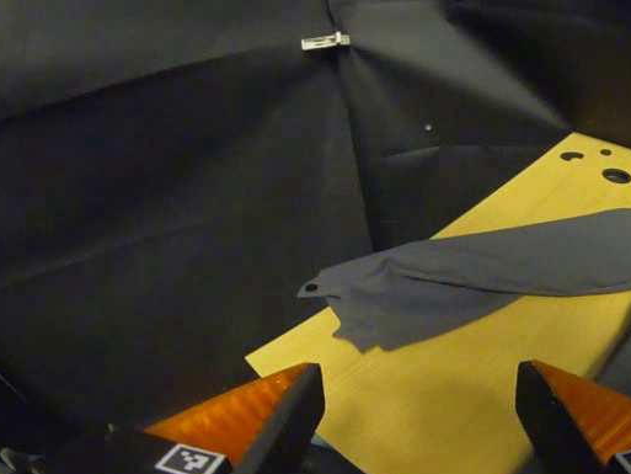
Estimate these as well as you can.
(1) Check if the spot at (x=165, y=281) is closer to camera than the spot at (x=177, y=40). (yes/no)
Solution: No
(2) The spot at (x=124, y=269) — depth?
Solution: 65.7cm
(3) Let me know the depth of the spot at (x=234, y=275).
Solution: 76.6cm
